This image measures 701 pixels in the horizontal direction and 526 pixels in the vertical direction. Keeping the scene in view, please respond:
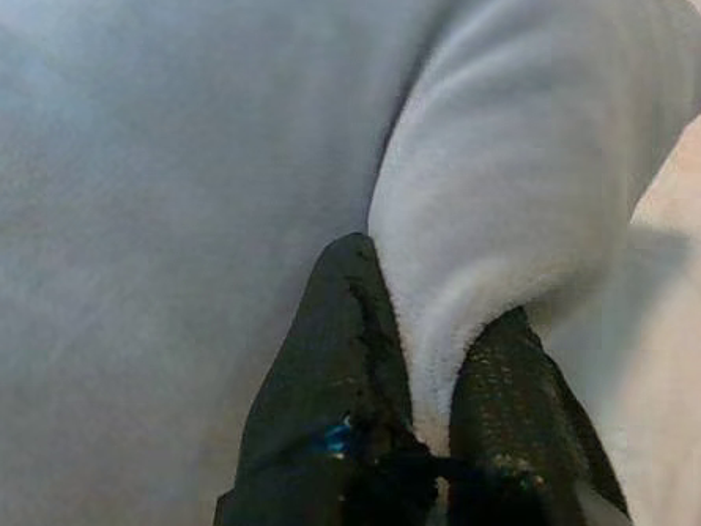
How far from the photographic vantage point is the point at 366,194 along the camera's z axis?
108mm

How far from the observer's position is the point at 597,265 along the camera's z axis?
3.62 inches

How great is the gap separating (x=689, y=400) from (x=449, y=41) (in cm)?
28.3

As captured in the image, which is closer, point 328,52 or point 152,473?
point 152,473

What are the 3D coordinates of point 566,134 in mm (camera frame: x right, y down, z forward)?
(33, -20, 100)

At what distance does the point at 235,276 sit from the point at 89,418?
28 mm

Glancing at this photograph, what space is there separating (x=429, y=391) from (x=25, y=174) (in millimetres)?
67

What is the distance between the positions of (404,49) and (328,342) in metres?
0.064

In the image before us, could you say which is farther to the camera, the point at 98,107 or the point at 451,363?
the point at 98,107

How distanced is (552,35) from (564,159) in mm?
26

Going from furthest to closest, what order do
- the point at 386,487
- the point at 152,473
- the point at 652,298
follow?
the point at 652,298 > the point at 152,473 > the point at 386,487

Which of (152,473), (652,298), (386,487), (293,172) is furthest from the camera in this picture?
(652,298)

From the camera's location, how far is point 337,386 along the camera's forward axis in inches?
2.62

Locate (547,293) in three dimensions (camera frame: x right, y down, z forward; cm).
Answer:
(2.4, 0.4, 8.0)

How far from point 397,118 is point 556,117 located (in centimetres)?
2.6

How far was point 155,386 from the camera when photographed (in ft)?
0.294

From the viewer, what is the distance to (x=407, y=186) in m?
0.093

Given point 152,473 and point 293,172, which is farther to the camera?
point 293,172

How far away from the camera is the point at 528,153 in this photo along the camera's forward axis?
9.5cm

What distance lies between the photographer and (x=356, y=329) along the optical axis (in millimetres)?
71

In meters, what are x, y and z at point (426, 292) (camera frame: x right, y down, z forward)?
(0.009, 0.004, 0.077)

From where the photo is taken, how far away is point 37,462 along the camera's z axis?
3.33 inches

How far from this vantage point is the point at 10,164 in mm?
96
